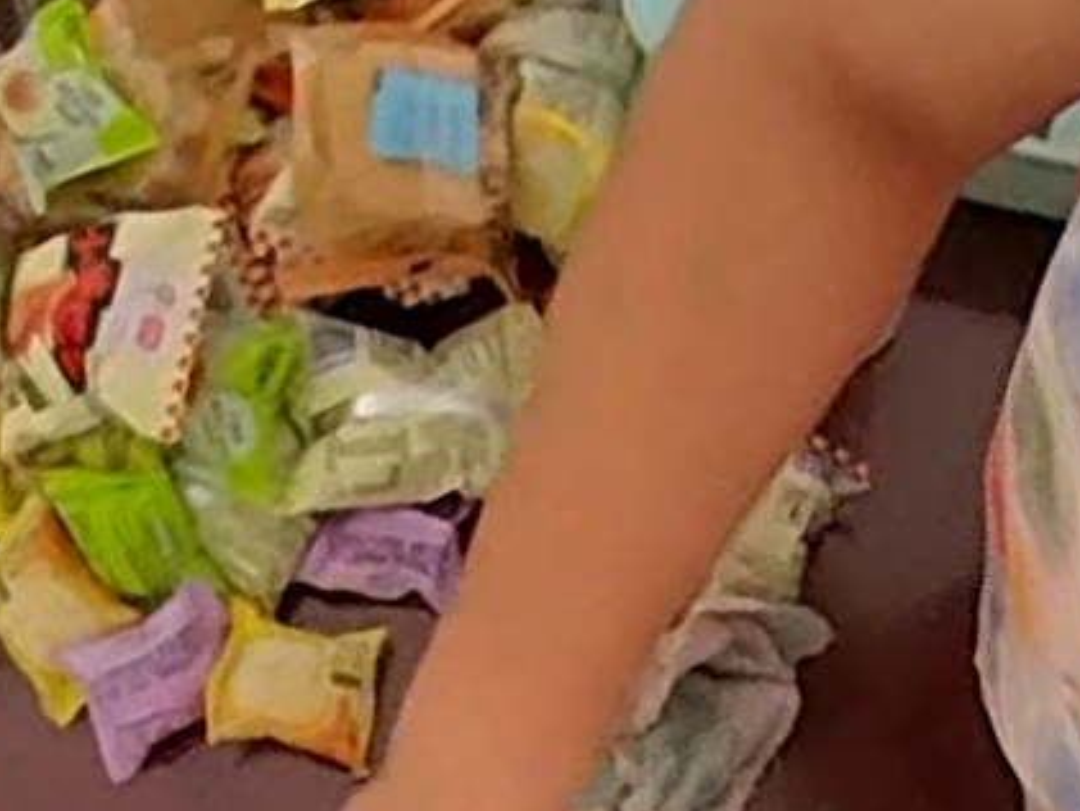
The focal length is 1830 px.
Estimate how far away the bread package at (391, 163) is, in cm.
74.0
